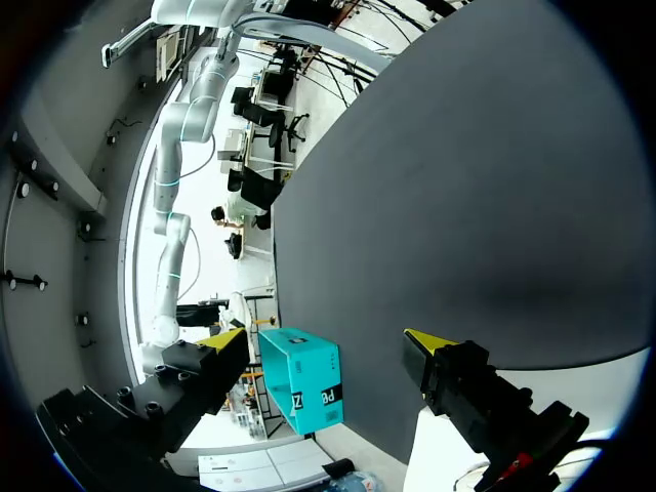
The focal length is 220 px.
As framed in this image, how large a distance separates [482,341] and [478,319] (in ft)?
0.12

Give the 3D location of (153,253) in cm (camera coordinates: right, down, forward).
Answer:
(-274.4, 3.6, 264.1)

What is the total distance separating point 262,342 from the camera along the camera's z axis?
0.86 metres

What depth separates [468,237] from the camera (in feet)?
0.90

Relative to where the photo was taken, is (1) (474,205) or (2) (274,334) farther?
(2) (274,334)

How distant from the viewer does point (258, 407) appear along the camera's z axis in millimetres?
2474

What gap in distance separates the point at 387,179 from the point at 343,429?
2.59 metres

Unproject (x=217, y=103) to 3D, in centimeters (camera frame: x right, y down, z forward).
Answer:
(-33.4, -45.9, 49.1)

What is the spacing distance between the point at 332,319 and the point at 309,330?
19.7cm

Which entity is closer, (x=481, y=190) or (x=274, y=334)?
(x=481, y=190)

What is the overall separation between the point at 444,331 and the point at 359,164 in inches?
16.92

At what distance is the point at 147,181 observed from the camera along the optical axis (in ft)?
8.67

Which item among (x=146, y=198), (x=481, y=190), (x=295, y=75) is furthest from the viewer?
(x=295, y=75)

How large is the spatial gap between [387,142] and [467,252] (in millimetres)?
293

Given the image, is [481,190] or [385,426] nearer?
[481,190]

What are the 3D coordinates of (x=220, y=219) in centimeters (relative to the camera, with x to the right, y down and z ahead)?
(-135.3, -40.7, 254.4)

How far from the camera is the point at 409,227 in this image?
38.2 cm

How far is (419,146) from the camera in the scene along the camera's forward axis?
13.69 inches

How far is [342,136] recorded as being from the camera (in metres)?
0.58

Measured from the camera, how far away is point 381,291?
0.45 meters

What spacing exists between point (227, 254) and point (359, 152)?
3.08 m

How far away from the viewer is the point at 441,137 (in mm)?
303

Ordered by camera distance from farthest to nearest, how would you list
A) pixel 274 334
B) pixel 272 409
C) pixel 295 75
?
pixel 295 75
pixel 272 409
pixel 274 334
